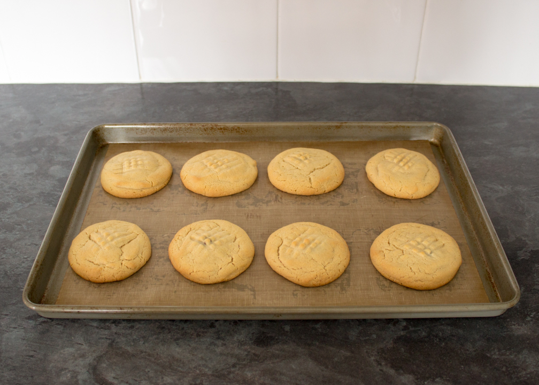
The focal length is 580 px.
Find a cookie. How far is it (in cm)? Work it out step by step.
Position in the image: (415, 255)
Opposite edges: (370, 248), (461, 263)
Size in pixels = √((461 - 370)² + (263 - 248)²) = 92 px
Physical size ≈ 8.6 cm
Depth = focal length × physical size / size in pixels = 580 × 8.6 / 92 = 54.2 cm
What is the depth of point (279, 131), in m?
0.69
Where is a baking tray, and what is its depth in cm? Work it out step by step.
Position in the image: (268, 216)
Opposite edges: (49, 228), (490, 224)
Size in pixels = √((490 - 49)² + (228 - 224)²) = 441 px
Physical size ≈ 44.8 cm
Depth = focal length × physical size / size in pixels = 580 × 44.8 / 441 = 58.9 cm
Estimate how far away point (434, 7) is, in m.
0.76
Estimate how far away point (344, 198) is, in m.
0.62
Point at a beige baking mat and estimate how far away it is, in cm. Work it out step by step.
Position in the image: (266, 218)
Opposite edges: (66, 257), (463, 235)
Size in pixels = √((463 - 66)² + (257 - 235)²) = 398 px
Physical size ≈ 40.6 cm
Depth = focal length × physical size / size in pixels = 580 × 40.6 / 398 = 59.2 cm
